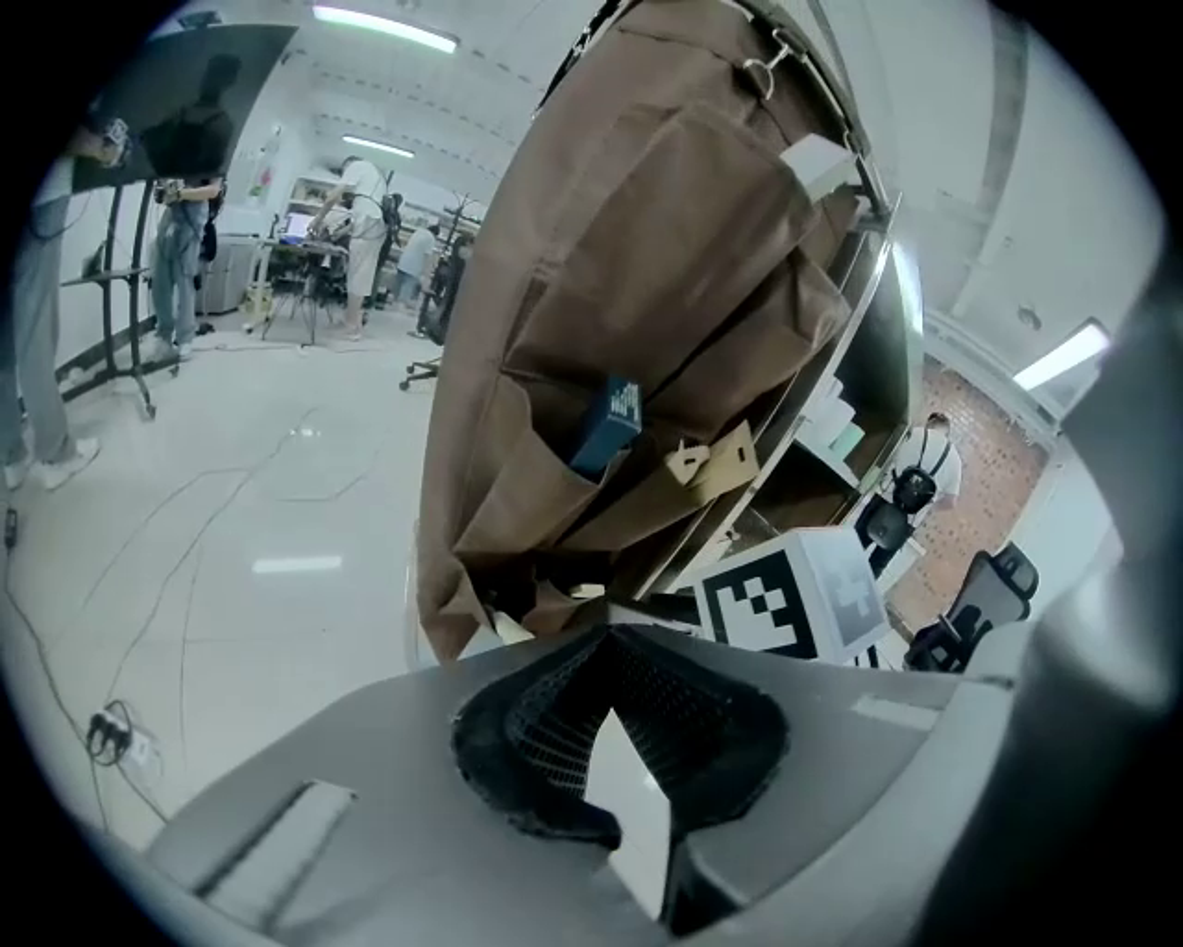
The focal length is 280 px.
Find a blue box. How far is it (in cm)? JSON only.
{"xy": [605, 426], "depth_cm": 13.1}
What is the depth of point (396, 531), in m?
0.71
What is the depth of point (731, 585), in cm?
13.2
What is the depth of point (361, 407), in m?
1.15
